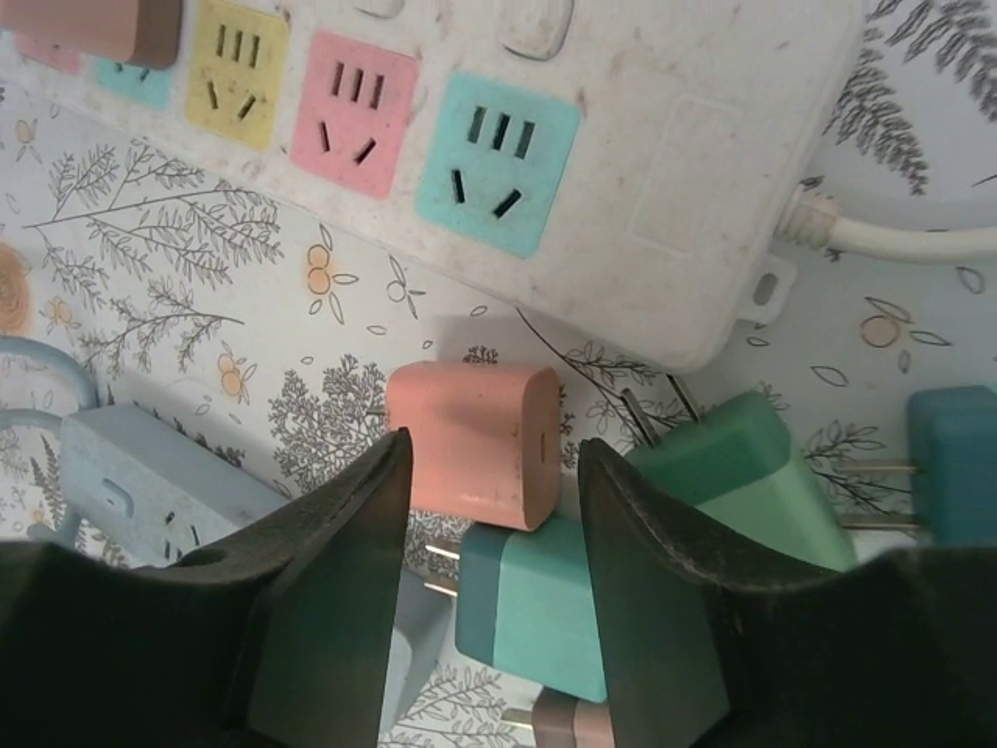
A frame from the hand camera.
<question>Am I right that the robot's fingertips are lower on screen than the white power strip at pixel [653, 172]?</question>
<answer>yes</answer>
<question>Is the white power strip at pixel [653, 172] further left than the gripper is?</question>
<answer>no</answer>
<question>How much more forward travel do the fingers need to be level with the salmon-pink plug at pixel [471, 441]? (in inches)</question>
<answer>approx. 0.3 in</answer>
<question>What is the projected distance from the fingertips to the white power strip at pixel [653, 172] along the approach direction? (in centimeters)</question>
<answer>approx. 2.9 cm</answer>
